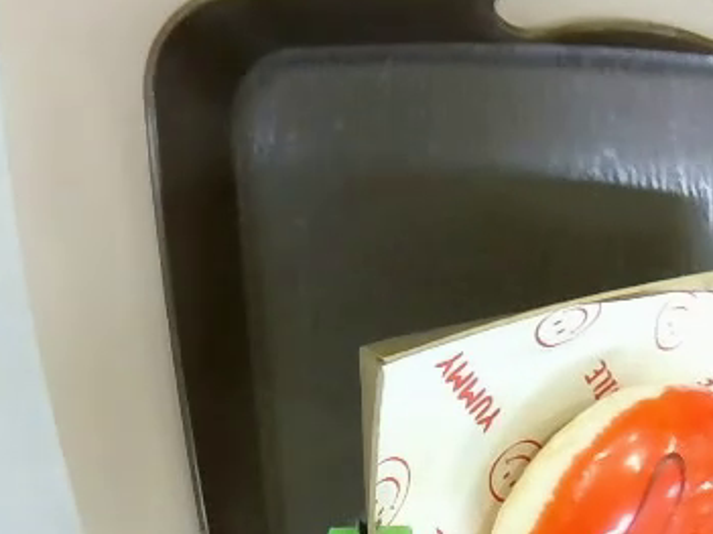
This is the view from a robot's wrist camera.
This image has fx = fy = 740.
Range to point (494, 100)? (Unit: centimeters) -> 21.9
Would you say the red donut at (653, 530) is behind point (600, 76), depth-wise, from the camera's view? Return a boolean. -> False
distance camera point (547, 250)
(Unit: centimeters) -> 22.9
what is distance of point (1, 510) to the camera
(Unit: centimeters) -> 123.7
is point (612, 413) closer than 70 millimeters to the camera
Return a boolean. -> False
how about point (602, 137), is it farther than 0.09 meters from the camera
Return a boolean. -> True
